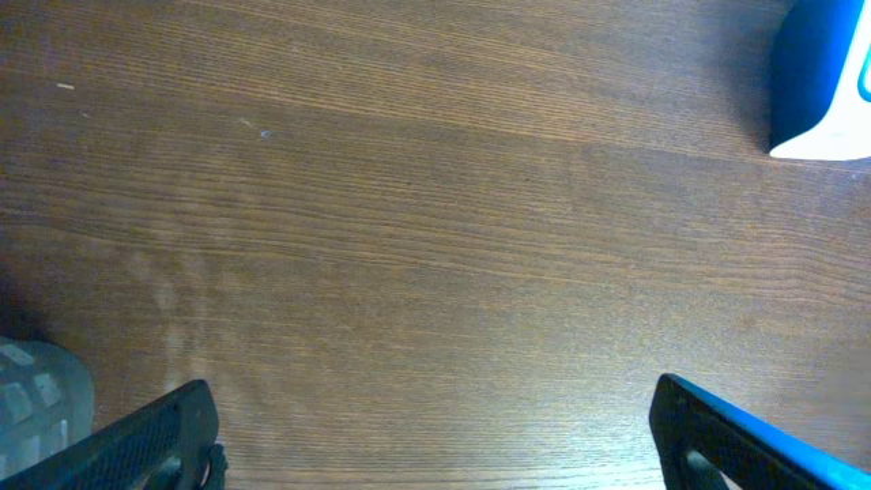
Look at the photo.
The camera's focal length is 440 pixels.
**Question:** What vertical offset, in the gripper frame, lies between the white barcode scanner and the gripper's approach axis?
**Answer:** 5.4 centimeters up

**Question:** can u tell if the white barcode scanner is left or right of gripper
**Answer:** right

**Question:** Report the distance the white barcode scanner lies ahead of the fingertips along the gripper's heading.
**Answer:** ~25.6 centimeters

